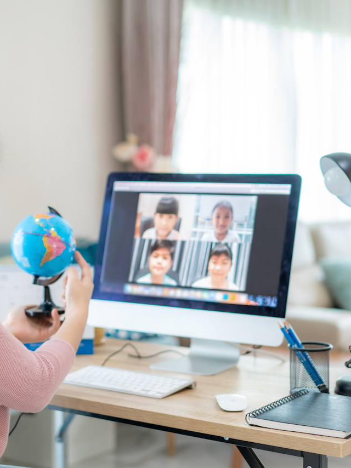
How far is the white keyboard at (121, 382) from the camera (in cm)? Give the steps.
Opposite edges: (64, 379), (194, 386)
Actual size ≈ 28.4 cm
Size in pixels = √((194 − 64)² + (386 − 379)²) = 130 px
Focal length ≈ 640 px
Depth = focal length × actual size / size in pixels = 640 × 28.4 / 130 = 139.8 cm
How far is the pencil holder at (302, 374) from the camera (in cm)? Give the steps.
Opposite edges: (310, 341), (310, 390)
Actual size ≈ 10.1 cm
Size in pixels = 390 − 341 = 49 px
Depth = focal length × actual size / size in pixels = 640 × 10.1 / 49 = 131.9 cm
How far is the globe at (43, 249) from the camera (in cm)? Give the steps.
Opposite edges: (10, 245), (75, 245)
Actual size ≈ 13.4 cm
Size in pixels = 75 − 10 = 65 px
Depth = focal length × actual size / size in pixels = 640 × 13.4 / 65 = 131.9 cm
